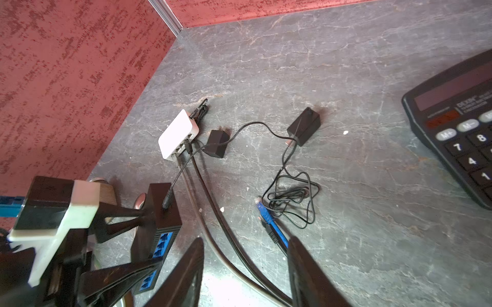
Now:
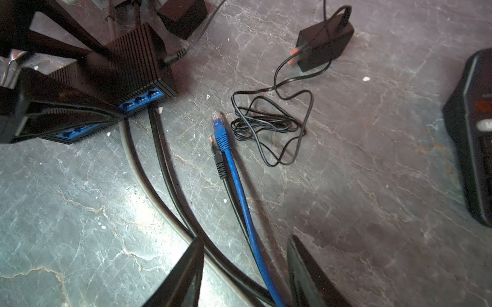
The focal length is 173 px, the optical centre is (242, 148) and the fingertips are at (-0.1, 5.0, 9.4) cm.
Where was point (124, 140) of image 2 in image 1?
[207, 238]
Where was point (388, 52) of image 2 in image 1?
[352, 107]
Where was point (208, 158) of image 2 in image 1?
[262, 231]
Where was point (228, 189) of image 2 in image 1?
[283, 250]
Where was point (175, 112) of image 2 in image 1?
[232, 207]
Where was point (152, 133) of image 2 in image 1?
[221, 227]
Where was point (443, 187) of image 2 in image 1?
[444, 190]
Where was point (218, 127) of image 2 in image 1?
[260, 208]
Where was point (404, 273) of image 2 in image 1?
[446, 275]
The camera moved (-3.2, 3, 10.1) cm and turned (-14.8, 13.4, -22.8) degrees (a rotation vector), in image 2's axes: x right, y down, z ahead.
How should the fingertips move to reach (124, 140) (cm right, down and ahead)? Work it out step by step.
In image 1: (207, 238)
Lens distortion: small, but non-square pixels can throw off triangulation
Estimated depth ~ 19.2 cm
Right of the camera = (x - centre x) * depth / focal length = (124 - 242) * 19.2 / 173 = -13.1 cm
Down from the camera = (y - centre y) * depth / focal length = (140 - 148) * 19.2 / 173 = -0.9 cm
Offset = (right, down, depth) - fingertips = (-13.1, -0.9, 19.2) - (-0.1, 5.0, 9.4) = (-13.0, -5.9, 9.8) cm
Between the fingers? no
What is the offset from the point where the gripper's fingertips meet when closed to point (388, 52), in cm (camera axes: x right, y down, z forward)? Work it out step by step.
In image 1: (352, 107)
Lens distortion: small
Corrected for the turn = (352, 107) rotated by (14.8, -13.4, 22.8) degrees = (322, 103)
Disparity in x = 322 - 388 = -66 px
Pixels from centre = 322 - 242 = 80 px
Depth = (focal length * move right - pixels from centre * move ahead) / disparity = (173 * (-3.2) - 80 * 10.1) / (-66) = (-553.6 - 808) / (-66) = -1361.6 / (-66) = 20.6 cm
Right of the camera ~ 17.4 cm
Down from the camera ~ -10.8 cm
Offset = (right, down, depth) - fingertips = (17.4, -10.8, 20.6) - (-0.1, 5.0, 9.4) = (17.5, -15.8, 11.2) cm
Between the fingers? no
